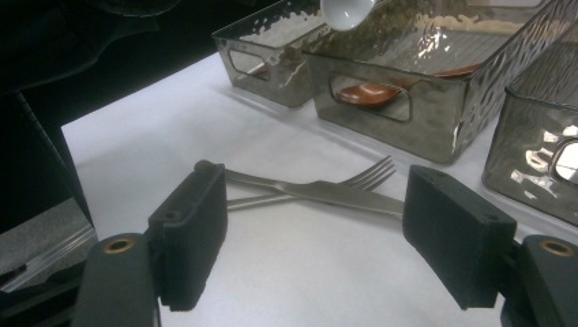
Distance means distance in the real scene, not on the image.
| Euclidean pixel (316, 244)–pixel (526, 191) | 13.9 cm |
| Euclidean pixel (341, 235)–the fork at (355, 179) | 5.2 cm |
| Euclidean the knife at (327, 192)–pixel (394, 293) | 8.4 cm |
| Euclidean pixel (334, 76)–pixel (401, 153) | 9.3 cm |
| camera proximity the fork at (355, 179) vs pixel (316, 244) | Pixel (316, 244) |
